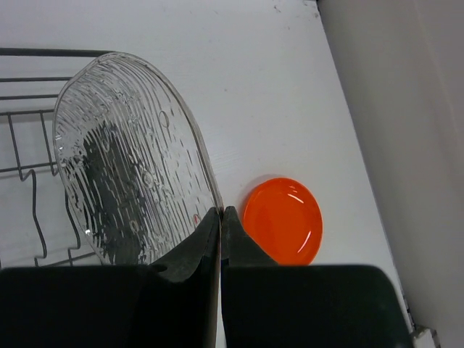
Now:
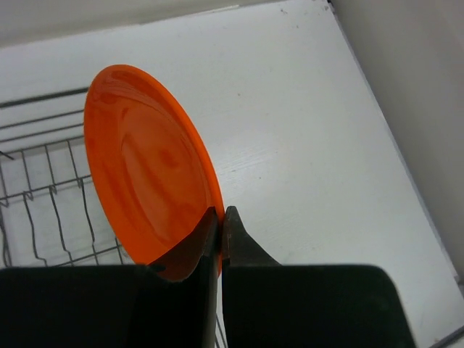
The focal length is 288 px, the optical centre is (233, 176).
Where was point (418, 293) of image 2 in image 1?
hidden
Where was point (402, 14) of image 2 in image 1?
[389, 39]
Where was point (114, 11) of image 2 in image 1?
out of view
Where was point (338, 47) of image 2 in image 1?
[324, 58]
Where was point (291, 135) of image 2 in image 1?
[274, 142]
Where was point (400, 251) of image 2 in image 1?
hidden
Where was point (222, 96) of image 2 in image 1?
[207, 89]
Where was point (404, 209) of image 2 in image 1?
[367, 226]
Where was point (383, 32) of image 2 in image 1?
[367, 52]
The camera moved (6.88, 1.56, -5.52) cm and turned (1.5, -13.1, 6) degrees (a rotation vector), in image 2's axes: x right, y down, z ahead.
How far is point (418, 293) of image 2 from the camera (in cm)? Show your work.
Match in image 1: hidden, so can't triangulate
Depth by eye ≈ 50.0 cm
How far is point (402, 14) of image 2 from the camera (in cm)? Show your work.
Match in image 1: (389, 39)
Lens distortion: small
Without the rotation = (389, 39) rotated by (-1.5, 13.1, -6) degrees = (466, 5)
Parallax in x = 466 - 402 = 64 px
Pixels from centre = 466 - 233 = 233 px
Depth = (focal length * move right - pixels from centre * move ahead) / parallax = (288 * 6.88 - 233 * (-5.52)) / 64 = (1981.44 - (-1286.16)) / 64 = 3267.6 / 64 = 51.1 cm
